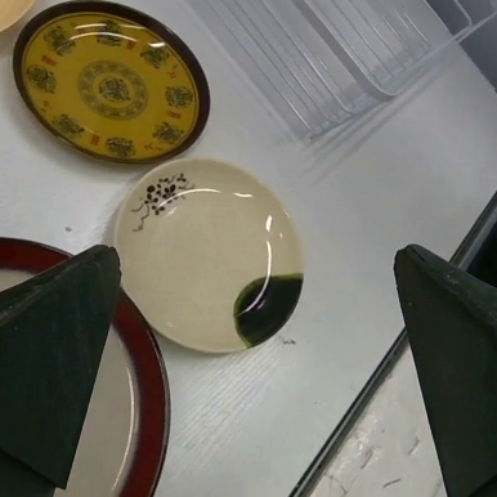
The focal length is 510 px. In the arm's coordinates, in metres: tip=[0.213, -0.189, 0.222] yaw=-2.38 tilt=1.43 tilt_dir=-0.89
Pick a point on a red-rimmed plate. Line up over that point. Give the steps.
Red-rimmed plate: at (148, 394)
Spot straight below the gripper: (103, 371)
Error right in the image ≈ 0.026 m
Error up in the image ≈ -0.013 m
Image right, in the arm's axes = (cos(yaw), sin(yaw)) = (cos(-2.38), sin(-2.38)) = (-0.724, -0.690)
Image up, in the arm's axes = (-sin(yaw), cos(yaw)) = (0.690, -0.724)
Move = error right × image right + error up × image up = 0.026 × (-0.724, -0.690) + (-0.013) × (0.690, -0.724) = (-0.028, -0.009) m
New position = tip + move = (0.213, -0.189) + (-0.028, -0.009) = (0.185, -0.198) m
Length of the move = √((-0.028)² + (-0.009)²) = 0.029 m
Lined up already (within 0.02 m)? 0.029 ≥ 0.02, so no
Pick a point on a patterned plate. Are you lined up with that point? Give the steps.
Patterned plate: at (112, 79)
Spot straight below the gripper: (103, 371)
Error right in the image ≈ -0.030 m
Error up in the image ≈ 0.222 m
Image right, in the arm's axes = (cos(yaw), sin(yaw)) = (cos(-2.38), sin(-2.38)) = (-0.724, -0.690)
Image up, in the arm's axes = (-sin(yaw), cos(yaw)) = (0.690, -0.724)
Move = error right × image right + error up × image up = -0.030 × (-0.724, -0.690) + 0.222 × (0.690, -0.724) = (0.175, -0.140) m
New position = tip + move = (0.213, -0.189) + (0.175, -0.140) = (0.388, -0.329) m
Length of the move = √(0.175² + (-0.140)²) = 0.224 m
Lined up (within 0.02 m)? 0.224 ≥ 0.02, so no
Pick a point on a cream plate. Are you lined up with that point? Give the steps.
Cream plate: at (209, 253)
Spot straight below the gripper: (103, 371)
Error right in the image ≈ 0.064 m
Error up in the image ≈ 0.092 m
Image right, in the arm's axes = (cos(yaw), sin(yaw)) = (cos(-2.38), sin(-2.38)) = (-0.724, -0.690)
Image up, in the arm's axes = (-sin(yaw), cos(yaw)) = (0.690, -0.724)
Move = error right × image right + error up × image up = 0.064 × (-0.724, -0.690) + 0.092 × (0.690, -0.724) = (0.017, -0.111) m
New position = tip + move = (0.213, -0.189) + (0.017, -0.111) = (0.230, -0.300) m
Length of the move = √(0.017² + (-0.111)²) = 0.112 m
Lined up (within 0.02 m)? 0.112 ≥ 0.02, so no
